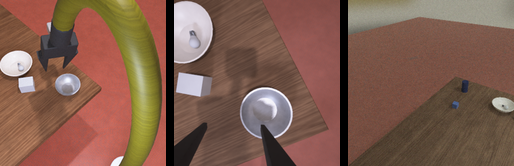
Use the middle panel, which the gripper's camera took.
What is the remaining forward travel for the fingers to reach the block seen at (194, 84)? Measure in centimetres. 10.5 cm.
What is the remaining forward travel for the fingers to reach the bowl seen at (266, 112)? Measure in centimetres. 11.5 cm.
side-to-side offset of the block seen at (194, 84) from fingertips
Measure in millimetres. Left 87 mm.
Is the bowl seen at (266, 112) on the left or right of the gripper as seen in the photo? Right.
